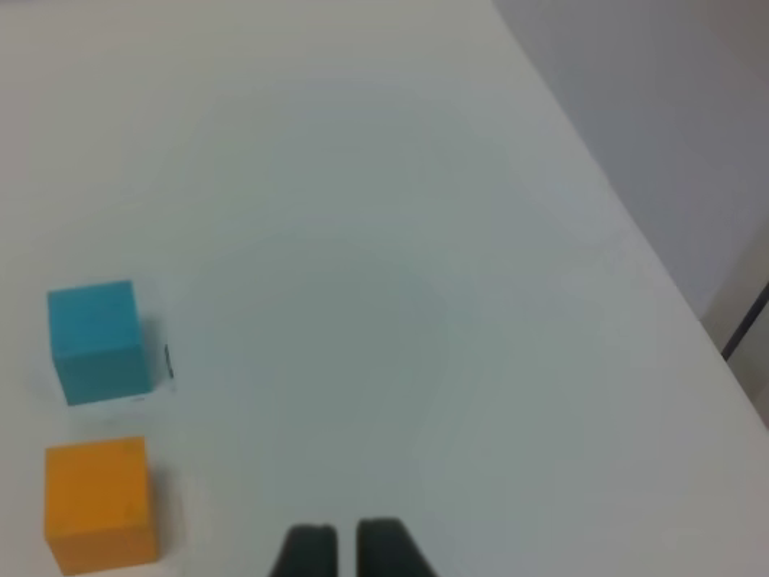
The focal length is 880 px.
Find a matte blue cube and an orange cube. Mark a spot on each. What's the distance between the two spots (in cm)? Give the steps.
Matte blue cube: pixel (96, 333), depth ≈ 40.4 cm
Orange cube: pixel (99, 518), depth ≈ 35.1 cm
Offset across the image ≈ 7.6 cm
Depth offset = 40.4 - 35.1 = 5.3 cm
Total distance = √(offset across the image² + depth offset²) = √(7.6² + 5.3²) = 9.3 cm
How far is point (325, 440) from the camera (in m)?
0.420
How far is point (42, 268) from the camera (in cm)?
48.6
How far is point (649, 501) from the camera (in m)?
0.404
